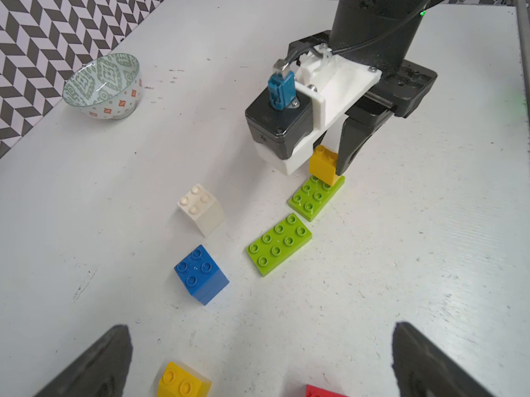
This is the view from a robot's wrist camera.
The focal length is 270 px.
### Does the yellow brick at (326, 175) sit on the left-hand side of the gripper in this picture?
no

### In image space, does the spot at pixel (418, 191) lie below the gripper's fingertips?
no

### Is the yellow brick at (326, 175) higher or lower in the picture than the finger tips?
higher

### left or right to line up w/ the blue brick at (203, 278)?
left

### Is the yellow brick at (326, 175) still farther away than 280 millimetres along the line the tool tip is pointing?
no

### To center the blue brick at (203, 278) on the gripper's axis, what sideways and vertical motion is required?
left: 3 centimetres, down: 9 centimetres

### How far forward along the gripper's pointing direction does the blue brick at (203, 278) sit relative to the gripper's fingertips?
11 centimetres

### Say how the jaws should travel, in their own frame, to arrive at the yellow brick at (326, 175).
right: 9 centimetres, down: 4 centimetres, forward: 19 centimetres

